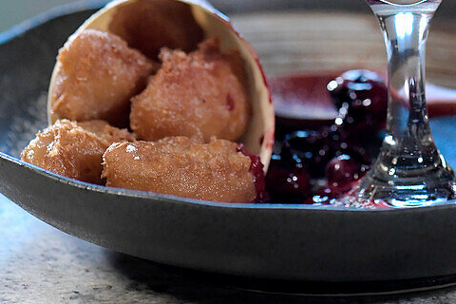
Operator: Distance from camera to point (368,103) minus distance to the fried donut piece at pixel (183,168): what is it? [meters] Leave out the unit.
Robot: 0.089
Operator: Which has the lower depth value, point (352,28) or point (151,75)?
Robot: point (151,75)
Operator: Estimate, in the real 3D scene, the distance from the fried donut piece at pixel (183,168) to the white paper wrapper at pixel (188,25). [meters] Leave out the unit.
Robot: 0.078
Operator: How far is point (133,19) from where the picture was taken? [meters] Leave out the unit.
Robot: 0.591
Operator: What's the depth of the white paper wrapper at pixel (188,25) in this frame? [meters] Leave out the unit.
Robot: 0.588
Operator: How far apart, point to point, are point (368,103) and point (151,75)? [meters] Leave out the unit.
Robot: 0.079
